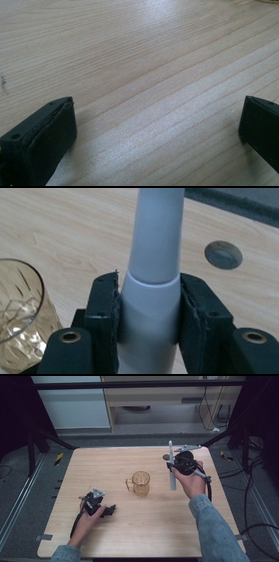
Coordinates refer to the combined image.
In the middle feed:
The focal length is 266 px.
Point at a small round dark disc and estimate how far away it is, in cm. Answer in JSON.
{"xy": [222, 255], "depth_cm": 35.2}
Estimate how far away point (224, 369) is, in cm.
7.5
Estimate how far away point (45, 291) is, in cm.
20.4
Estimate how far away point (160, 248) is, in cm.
7.9
